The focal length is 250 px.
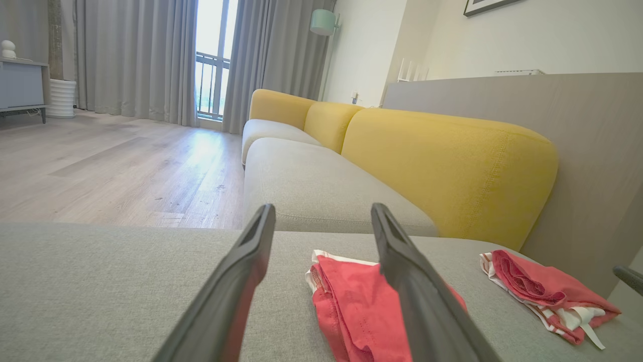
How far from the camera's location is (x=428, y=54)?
183.7cm

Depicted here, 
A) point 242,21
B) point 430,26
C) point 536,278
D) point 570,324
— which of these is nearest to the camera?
point 570,324

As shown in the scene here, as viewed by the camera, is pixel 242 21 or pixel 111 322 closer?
pixel 111 322

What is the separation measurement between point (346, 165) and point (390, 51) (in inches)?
47.23

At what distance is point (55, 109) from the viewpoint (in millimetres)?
2187

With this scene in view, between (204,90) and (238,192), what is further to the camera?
(204,90)

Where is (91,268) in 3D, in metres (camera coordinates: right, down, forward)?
(-0.249, 0.084, 0.256)

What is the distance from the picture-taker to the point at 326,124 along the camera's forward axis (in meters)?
2.047

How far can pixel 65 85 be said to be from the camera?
219.3 cm

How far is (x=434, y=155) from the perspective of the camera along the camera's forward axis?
0.880 m

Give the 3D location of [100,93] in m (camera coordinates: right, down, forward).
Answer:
(-2.666, -1.191, 2.852)

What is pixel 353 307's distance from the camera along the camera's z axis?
0.734 ft

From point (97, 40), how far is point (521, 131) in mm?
4046

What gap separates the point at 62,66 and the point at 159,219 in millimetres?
2527

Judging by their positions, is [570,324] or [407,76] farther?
[407,76]

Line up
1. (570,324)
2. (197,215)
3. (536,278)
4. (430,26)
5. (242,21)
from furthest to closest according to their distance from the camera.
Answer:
1. (242,21)
2. (430,26)
3. (197,215)
4. (536,278)
5. (570,324)

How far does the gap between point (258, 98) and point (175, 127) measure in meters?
1.167

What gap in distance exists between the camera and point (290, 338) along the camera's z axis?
0.733 ft

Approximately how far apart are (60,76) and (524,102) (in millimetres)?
3625

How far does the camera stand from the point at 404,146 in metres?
1.054

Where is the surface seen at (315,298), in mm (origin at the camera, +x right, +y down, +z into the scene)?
(-5, 105, 240)

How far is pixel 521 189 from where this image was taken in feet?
2.333

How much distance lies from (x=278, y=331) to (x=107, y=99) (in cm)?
392.0
